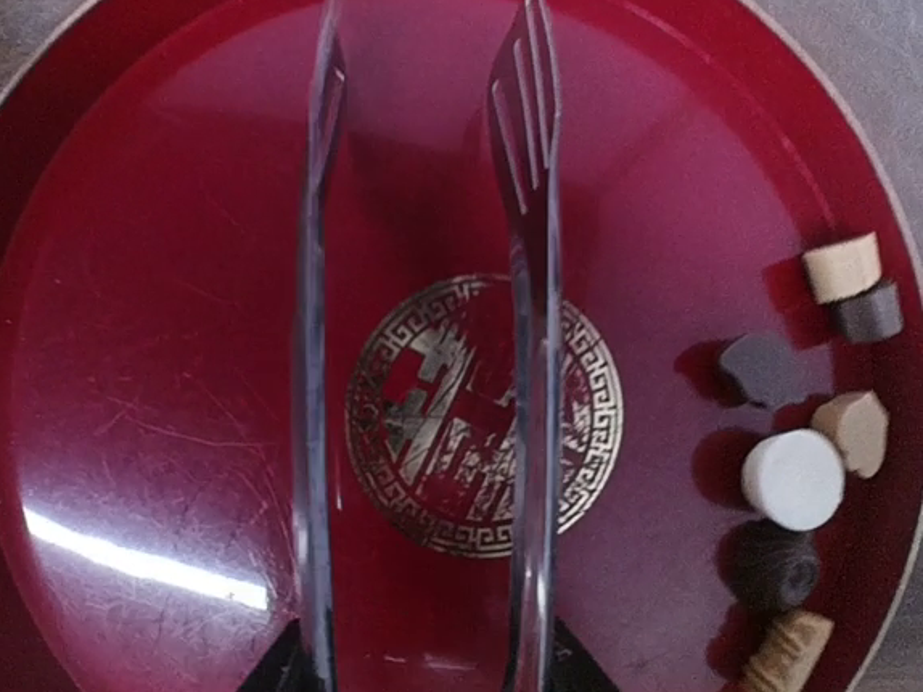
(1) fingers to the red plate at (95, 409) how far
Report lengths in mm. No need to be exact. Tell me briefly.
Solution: 96mm.
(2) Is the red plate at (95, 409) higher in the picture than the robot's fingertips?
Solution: Yes.
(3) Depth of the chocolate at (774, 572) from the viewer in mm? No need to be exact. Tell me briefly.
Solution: Roughly 121mm.
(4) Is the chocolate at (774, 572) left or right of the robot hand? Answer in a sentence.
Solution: Pretty sure it's right.
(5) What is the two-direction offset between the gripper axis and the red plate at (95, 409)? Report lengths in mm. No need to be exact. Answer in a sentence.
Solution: The gripper should go 83mm left and 24mm up.
